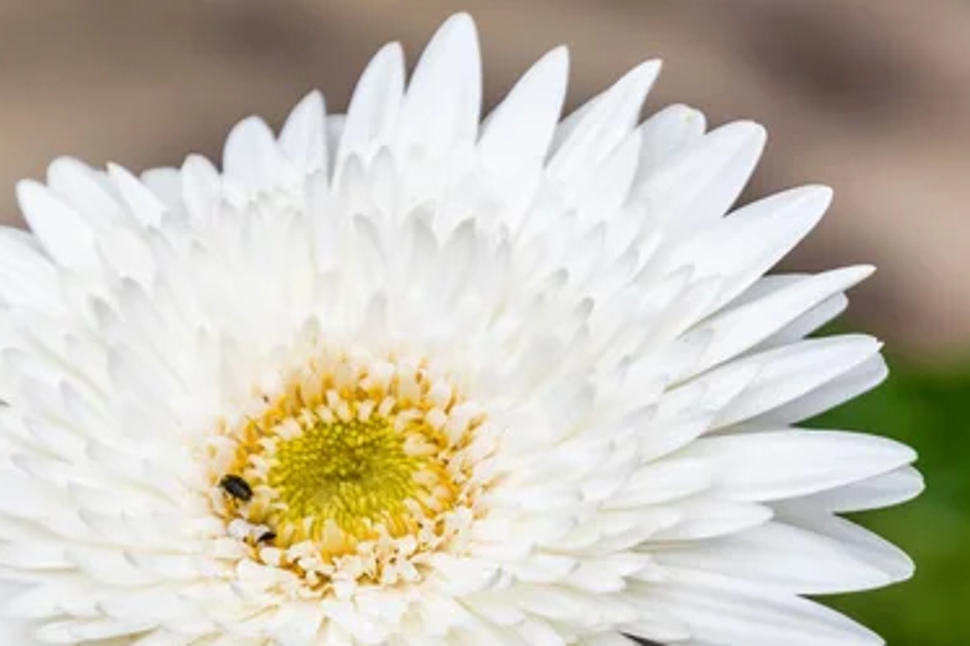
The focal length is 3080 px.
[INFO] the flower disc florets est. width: 2.2 cm
